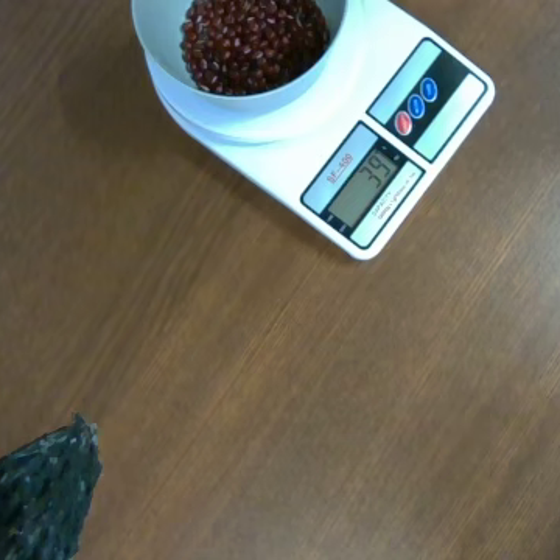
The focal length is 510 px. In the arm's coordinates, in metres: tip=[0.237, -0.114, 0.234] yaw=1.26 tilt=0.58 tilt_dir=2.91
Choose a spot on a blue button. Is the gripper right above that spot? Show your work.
Blue button: pixel (428, 86)
Where the gripper would land: (358, 375)
Error right in the image ≈ 0.046 m
Error up in the image ≈ 0.192 m
Image right, in the arm's axes = (cos(yaw), sin(yaw)) = (cos(1.26), sin(1.26)) = (0.306, 0.952)
Image up, in the arm's axes = (-sin(yaw), cos(yaw)) = (-0.952, 0.306)
Move = error right × image right + error up × image up = 0.046 × (0.306, 0.952) + 0.192 × (-0.952, 0.306) = (-0.169, 0.103) m
Target = tip + move = (0.237, -0.114) + (-0.169, 0.103) = (0.068, -0.011) m
Length of the move = √((-0.169)² + 0.103²) = 0.198 m
Lined up (within 0.02 m)? 0.198 ≥ 0.02, so no
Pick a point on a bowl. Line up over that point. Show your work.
Bowl: pixel (162, 39)
Where the gripper would land: (358, 375)
Error right in the image ≈ -0.117 m
Error up in the image ≈ 0.200 m
Image right, in the arm's axes = (cos(yaw), sin(yaw)) = (cos(1.26), sin(1.26)) = (0.306, 0.952)
Image up, in the arm's axes = (-sin(yaw), cos(yaw)) = (-0.952, 0.306)
Move = error right × image right + error up × image up = -0.117 × (0.306, 0.952) + 0.200 × (-0.952, 0.306) = (-0.226, -0.050) m
Target = tip + move = (0.237, -0.114) + (-0.226, -0.050) = (0.011, -0.164) m
Length of the move = √((-0.226)² + (-0.050)²) = 0.231 m
Lined up before the move (within 0.02 m)? 0.231 ≥ 0.02, so no
